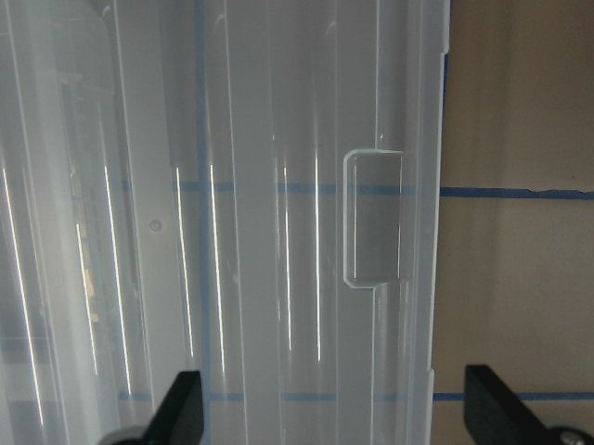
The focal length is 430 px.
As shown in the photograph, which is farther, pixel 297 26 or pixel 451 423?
pixel 451 423

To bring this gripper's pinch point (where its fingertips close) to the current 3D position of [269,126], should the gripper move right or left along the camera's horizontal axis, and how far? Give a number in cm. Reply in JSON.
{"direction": "left", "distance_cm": 4.1}

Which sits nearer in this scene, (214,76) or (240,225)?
(214,76)

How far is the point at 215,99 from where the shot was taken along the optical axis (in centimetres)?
42.4

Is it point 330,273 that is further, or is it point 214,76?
point 330,273

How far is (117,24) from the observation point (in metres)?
0.407

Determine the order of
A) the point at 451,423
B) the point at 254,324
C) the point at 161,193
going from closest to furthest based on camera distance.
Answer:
1. the point at 161,193
2. the point at 254,324
3. the point at 451,423

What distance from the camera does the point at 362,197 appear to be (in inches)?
17.68

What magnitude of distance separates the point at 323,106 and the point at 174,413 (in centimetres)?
35.9

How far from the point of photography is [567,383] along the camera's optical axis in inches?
19.72

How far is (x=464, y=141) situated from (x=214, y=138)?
253mm

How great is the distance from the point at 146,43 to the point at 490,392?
1.358 feet

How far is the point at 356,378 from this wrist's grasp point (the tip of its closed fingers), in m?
0.356

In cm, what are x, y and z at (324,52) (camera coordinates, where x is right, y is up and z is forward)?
(2.5, 16.5, 41.9)

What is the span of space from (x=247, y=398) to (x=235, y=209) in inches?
8.57

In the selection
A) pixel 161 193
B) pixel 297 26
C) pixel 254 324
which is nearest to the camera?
pixel 297 26

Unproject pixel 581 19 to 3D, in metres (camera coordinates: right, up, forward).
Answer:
(0.278, 0.200, 0.421)

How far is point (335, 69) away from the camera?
0.423 m

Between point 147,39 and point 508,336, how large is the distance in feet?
1.615

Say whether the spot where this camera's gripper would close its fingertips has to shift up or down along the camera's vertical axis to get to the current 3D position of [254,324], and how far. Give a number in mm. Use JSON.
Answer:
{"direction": "down", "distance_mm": 54}

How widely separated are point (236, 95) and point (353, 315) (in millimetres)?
262

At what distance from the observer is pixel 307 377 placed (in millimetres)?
488

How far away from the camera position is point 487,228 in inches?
18.12

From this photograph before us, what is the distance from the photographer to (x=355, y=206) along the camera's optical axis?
0.451 m

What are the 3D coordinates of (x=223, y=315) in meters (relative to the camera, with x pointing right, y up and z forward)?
(-0.082, -0.101, 0.470)

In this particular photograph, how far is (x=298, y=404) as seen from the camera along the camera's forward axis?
1.623 ft

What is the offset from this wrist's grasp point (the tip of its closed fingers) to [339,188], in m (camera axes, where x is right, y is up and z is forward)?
(0.030, 0.093, 0.286)
